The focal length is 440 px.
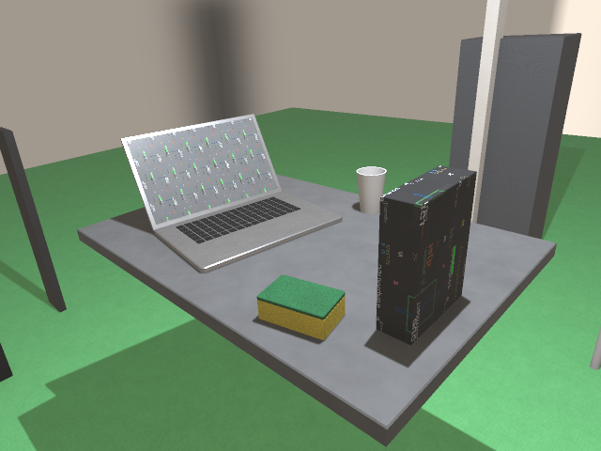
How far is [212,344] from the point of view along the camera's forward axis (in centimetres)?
177.3

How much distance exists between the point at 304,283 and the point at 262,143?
565 millimetres

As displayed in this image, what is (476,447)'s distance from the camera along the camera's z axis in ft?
4.315

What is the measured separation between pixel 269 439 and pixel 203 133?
93.3 cm

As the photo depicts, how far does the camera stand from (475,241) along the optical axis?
86.6 centimetres

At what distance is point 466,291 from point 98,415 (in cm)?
130.7

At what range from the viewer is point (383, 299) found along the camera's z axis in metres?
0.602

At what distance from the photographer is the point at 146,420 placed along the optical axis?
4.694 ft

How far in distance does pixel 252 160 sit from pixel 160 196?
25.8cm

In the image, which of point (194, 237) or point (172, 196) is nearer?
point (194, 237)

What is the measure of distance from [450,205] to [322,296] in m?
0.213

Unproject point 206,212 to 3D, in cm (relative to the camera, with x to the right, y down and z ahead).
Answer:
(-22.0, -3.0, 102.4)

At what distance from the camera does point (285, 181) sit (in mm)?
1250

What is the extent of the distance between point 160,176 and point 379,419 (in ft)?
2.335

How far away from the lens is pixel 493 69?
2028 mm

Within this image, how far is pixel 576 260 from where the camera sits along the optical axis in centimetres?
227.8

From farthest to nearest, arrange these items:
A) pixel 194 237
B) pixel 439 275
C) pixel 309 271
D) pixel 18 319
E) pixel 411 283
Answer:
1. pixel 18 319
2. pixel 194 237
3. pixel 309 271
4. pixel 439 275
5. pixel 411 283

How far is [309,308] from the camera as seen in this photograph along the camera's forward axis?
0.613 metres

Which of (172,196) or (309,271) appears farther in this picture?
(172,196)

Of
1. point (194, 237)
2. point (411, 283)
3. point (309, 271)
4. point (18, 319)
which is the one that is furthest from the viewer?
point (18, 319)

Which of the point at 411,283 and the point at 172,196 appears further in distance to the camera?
the point at 172,196

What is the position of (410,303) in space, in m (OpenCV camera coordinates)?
(0.140, 0.099, 0.574)

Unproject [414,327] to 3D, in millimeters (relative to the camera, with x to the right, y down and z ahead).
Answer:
(149, 134, 591)
